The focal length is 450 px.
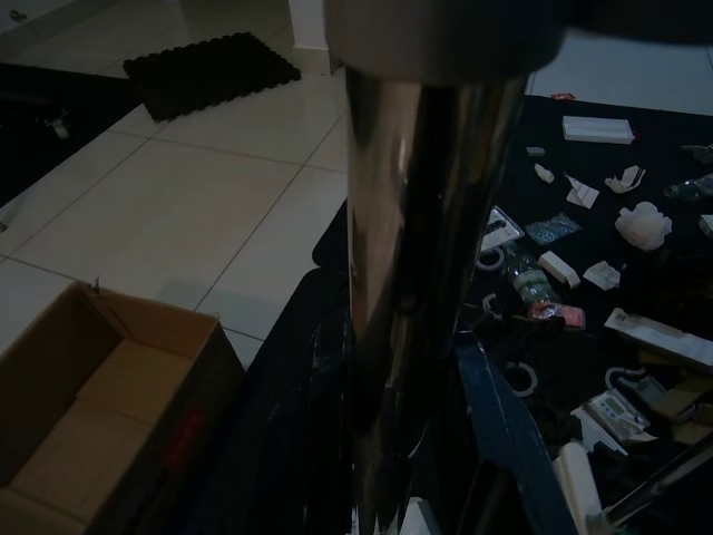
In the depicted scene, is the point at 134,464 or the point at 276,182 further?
the point at 276,182

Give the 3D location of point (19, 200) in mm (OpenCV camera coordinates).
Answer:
(-930, -194, 1204)

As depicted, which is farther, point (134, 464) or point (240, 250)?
point (240, 250)

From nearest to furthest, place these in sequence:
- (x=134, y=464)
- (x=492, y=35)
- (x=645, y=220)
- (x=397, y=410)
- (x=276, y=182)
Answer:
(x=492, y=35) → (x=397, y=410) → (x=134, y=464) → (x=645, y=220) → (x=276, y=182)

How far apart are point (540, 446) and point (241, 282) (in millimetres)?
944

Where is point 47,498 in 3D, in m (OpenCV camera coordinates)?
(-0.487, 0.356, 0.689)

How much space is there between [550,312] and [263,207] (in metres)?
0.711

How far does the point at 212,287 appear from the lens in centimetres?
96.4

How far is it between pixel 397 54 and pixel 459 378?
2.01 inches

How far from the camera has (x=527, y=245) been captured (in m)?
0.974

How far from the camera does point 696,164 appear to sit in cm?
112.6

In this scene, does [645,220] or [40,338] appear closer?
[40,338]

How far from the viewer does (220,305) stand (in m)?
0.928

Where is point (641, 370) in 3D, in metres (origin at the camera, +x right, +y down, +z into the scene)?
(0.486, 0.172, 0.758)

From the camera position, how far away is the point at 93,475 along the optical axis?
27.85 inches

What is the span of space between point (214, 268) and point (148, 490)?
504mm

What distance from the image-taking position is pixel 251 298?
36.91 inches

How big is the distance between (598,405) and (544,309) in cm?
19.5

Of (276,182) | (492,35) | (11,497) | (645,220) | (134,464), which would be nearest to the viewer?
(492,35)

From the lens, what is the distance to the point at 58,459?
727mm

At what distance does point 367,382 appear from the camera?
76mm

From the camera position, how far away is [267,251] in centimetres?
102.4

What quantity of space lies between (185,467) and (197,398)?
111 millimetres
